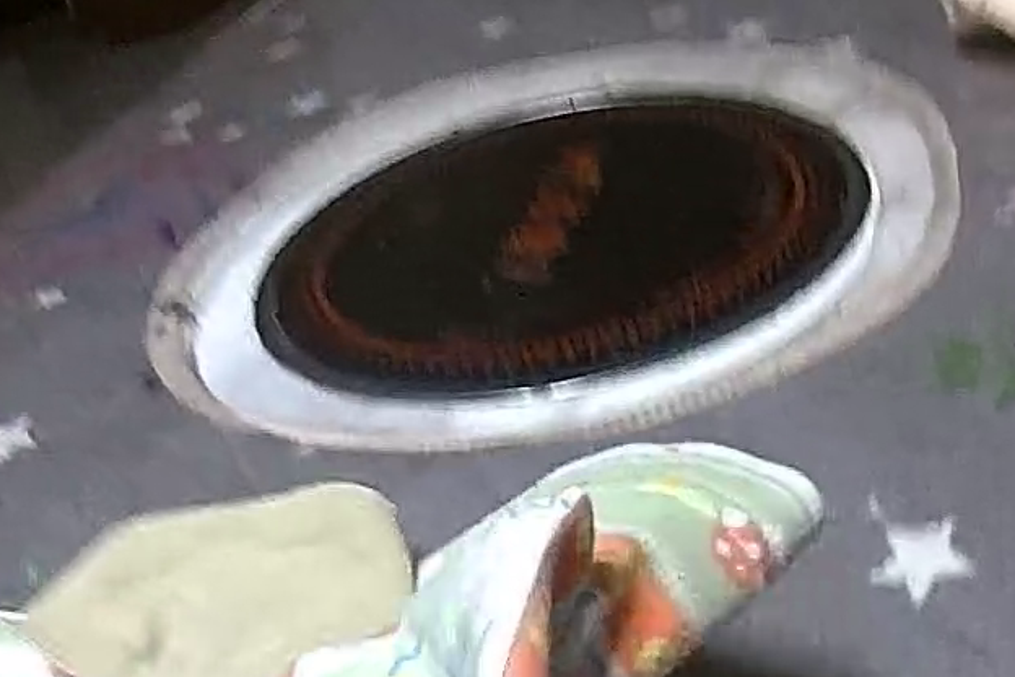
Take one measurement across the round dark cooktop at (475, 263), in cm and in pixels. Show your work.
Real span ~ 23.5 cm
Opposite edges: (258, 304), (870, 189)
Span in pixels = sqrt((870 - 258)**2 + (304 - 189)**2) = 623 px
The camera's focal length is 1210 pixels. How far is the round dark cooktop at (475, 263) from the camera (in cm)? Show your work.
Depth = focal length * real span / span in pixels = 1210 * 23.5 / 623 = 45.6 cm
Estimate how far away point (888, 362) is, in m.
0.33
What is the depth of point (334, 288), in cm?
45.6
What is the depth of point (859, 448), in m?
0.30
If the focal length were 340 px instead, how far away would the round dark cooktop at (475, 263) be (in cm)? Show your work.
Depth = focal length * real span / span in pixels = 340 * 23.5 / 623 = 12.8 cm
